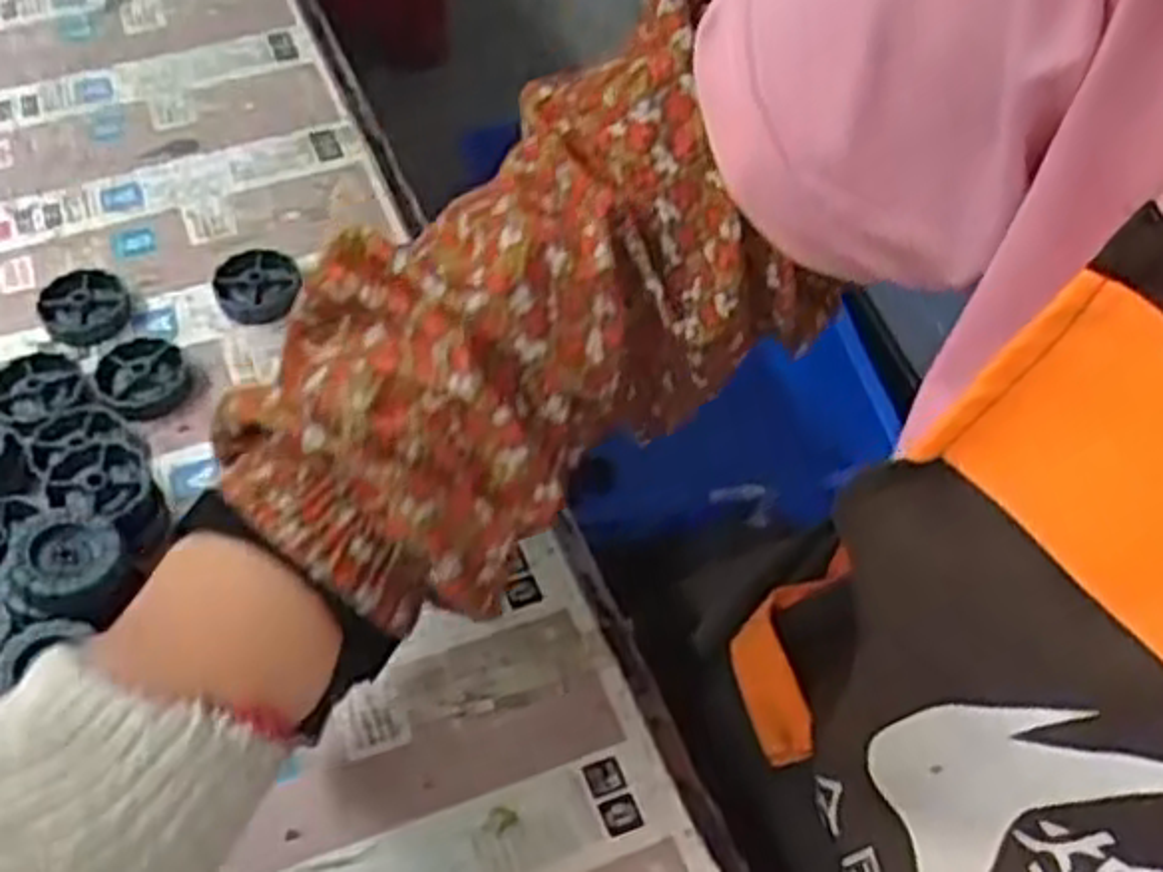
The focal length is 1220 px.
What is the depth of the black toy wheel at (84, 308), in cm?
54.7
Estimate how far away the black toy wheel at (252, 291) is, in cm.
55.7
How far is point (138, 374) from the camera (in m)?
0.51
